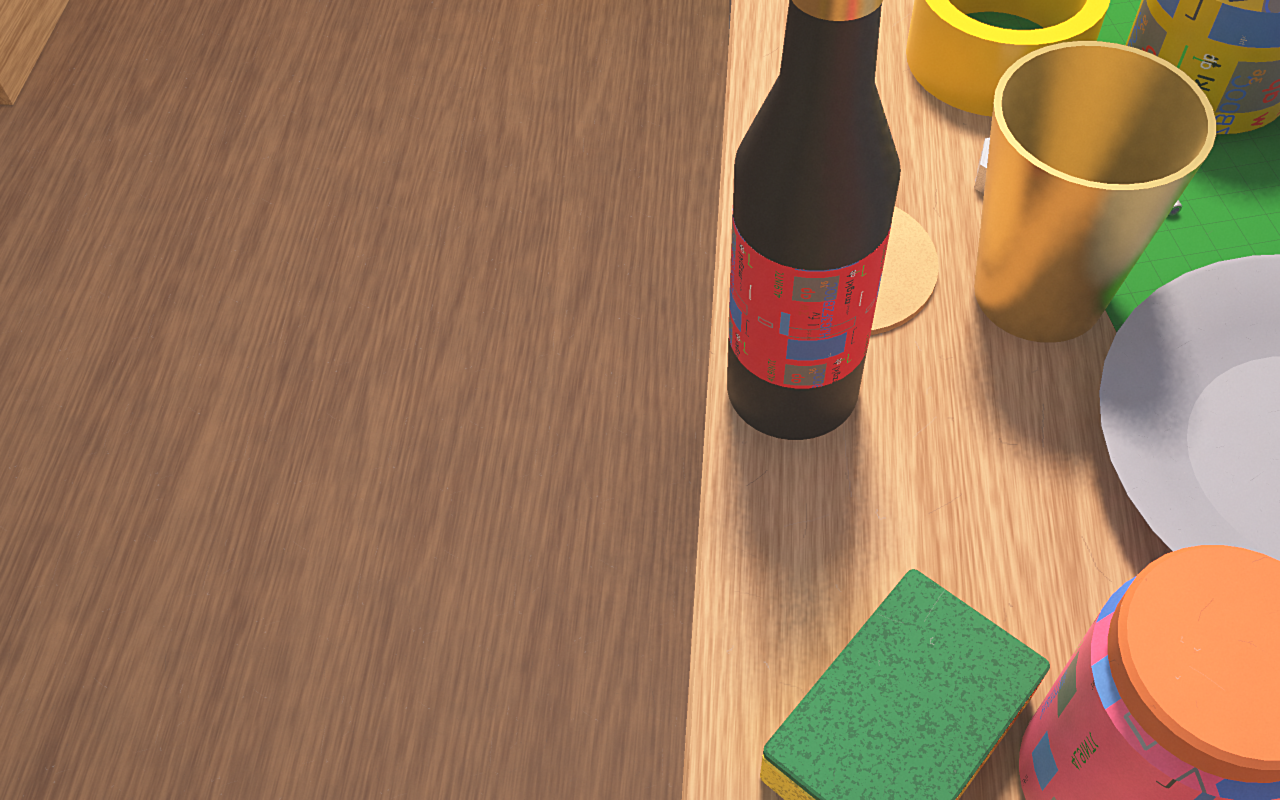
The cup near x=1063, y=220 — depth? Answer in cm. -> 48.9 cm
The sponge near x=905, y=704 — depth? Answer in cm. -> 43.8 cm
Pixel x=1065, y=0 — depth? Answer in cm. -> 66.4 cm
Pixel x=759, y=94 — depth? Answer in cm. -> 66.8 cm
